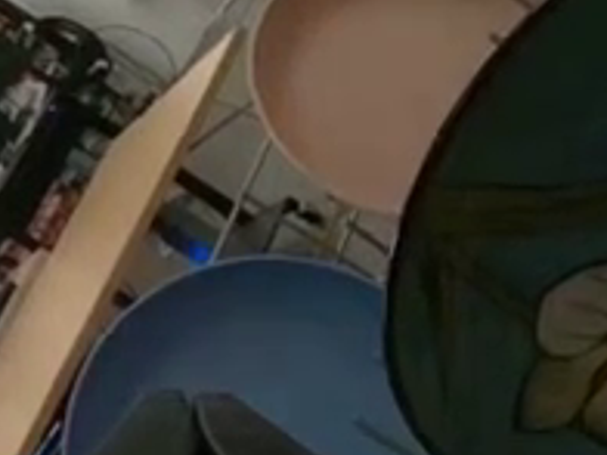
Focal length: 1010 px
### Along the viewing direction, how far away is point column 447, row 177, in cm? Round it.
Roughly 25 cm.

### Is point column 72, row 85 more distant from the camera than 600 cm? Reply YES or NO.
NO.

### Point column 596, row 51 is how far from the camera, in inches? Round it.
Roughly 10 in.

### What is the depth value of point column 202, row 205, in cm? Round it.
Roughly 344 cm.

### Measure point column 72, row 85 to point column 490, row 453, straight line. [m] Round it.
Roughly 2.86 m.

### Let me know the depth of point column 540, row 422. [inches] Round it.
Roughly 12 in.

